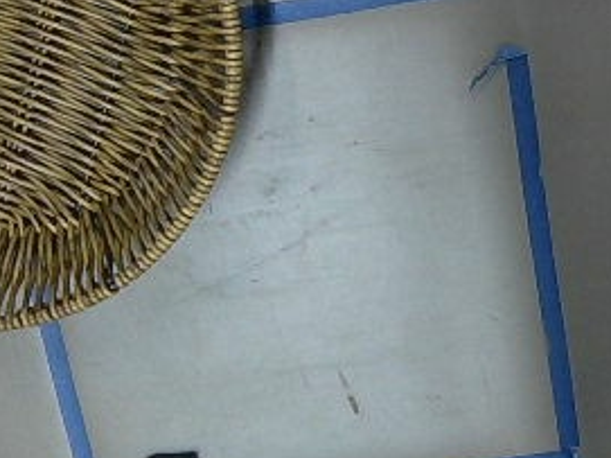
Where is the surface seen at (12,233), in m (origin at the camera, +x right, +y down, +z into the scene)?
(-0.134, 0.001, 0.508)

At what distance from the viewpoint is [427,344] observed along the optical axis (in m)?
0.51

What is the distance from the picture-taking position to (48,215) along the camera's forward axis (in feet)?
1.66

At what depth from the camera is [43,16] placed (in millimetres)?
476

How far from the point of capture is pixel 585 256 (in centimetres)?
48.8

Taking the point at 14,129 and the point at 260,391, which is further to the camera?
the point at 260,391

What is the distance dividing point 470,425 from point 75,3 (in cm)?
27.3

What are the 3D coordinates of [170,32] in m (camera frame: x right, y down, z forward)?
(-0.059, -0.086, 0.468)

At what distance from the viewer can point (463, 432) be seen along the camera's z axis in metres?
0.53

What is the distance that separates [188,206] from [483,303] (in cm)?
15.0

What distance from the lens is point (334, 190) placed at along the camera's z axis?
1.616ft

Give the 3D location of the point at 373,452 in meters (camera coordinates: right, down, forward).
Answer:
(0.034, 0.111, 0.536)

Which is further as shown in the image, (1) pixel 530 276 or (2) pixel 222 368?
(2) pixel 222 368

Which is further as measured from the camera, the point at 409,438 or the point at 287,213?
the point at 409,438

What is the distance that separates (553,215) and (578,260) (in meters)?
0.03

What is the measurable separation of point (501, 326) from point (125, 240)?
180mm

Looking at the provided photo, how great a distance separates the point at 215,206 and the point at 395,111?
9.6cm

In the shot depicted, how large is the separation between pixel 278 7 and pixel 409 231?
12.0 cm

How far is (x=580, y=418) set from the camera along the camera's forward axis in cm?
51.6

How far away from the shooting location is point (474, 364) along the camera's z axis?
514mm

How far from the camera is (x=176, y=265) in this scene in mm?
515
